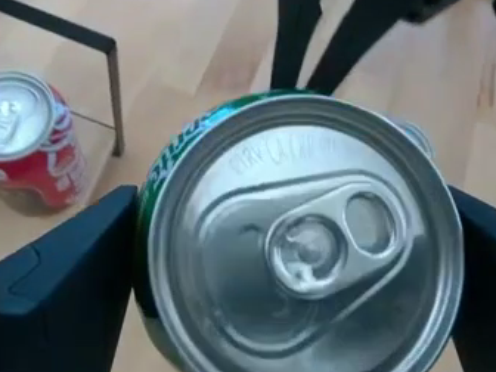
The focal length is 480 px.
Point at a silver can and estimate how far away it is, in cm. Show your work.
Location: (307, 235)
Opposite edges: (146, 237), (461, 237)
Apparent size = 461 - 146 = 315 px
Real size ≈ 5.3 cm
Depth = focal length · real size / apparent size = 480 · 5.3 / 315 = 8.1 cm
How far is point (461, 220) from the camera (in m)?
0.085
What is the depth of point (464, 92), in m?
0.520
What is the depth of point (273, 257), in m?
0.078
